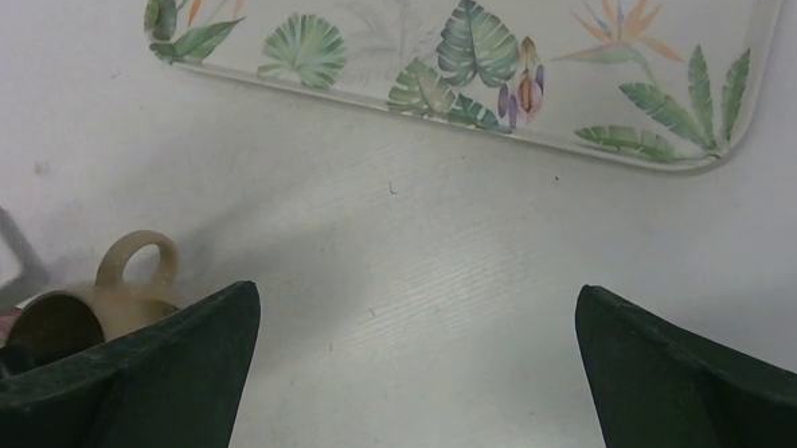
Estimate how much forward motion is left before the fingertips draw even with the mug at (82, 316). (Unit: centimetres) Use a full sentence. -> Ignoring sideways offset, the mug at (82, 316) is ahead of the fingertips along the approach axis by 8.9cm.
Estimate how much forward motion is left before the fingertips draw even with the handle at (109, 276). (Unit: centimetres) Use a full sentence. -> Ignoring sideways offset, the handle at (109, 276) is ahead of the fingertips along the approach axis by 10.1cm.
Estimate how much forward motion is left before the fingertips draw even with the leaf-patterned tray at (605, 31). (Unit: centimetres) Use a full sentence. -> Ignoring sideways offset, the leaf-patterned tray at (605, 31) is ahead of the fingertips along the approach axis by 23.3cm.
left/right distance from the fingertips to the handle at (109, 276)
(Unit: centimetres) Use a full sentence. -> Measured left/right from the fingertips, the handle at (109, 276) sits 18.9cm left.
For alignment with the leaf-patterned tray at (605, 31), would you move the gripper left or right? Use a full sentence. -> Relative to my fingers, the leaf-patterned tray at (605, 31) is on my right.
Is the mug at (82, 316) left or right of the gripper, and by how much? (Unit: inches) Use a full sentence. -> Measured sideways from the fingers, the position of the mug at (82, 316) is 8.4in left.
